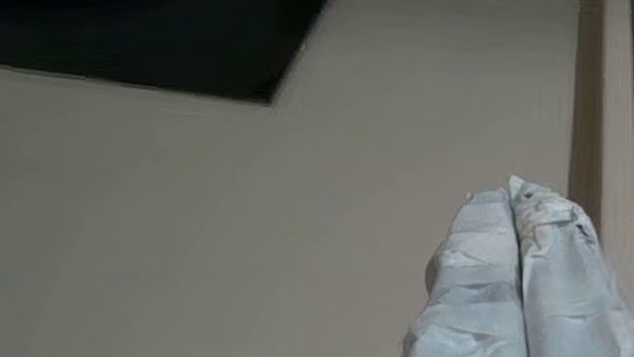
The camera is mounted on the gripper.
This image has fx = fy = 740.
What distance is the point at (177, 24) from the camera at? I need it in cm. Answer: 41.3 cm.
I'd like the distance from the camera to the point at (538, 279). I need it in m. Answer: 0.094 m.
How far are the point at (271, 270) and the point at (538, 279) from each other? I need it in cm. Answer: 19.5 cm.
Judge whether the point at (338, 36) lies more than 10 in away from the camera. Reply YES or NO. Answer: YES.
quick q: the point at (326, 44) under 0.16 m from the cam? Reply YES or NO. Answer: NO.
